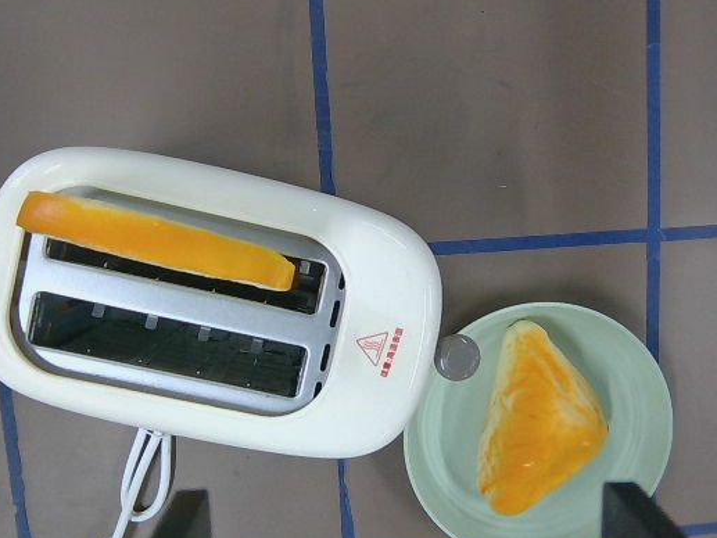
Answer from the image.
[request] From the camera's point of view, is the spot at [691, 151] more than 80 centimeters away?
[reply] nope
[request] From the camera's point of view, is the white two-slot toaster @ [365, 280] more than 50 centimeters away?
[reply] nope
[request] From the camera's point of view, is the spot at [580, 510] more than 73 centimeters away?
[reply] nope
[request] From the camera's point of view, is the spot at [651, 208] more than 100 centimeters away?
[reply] nope
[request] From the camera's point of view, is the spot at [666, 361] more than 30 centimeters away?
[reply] yep
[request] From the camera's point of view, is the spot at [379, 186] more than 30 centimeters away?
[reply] yep
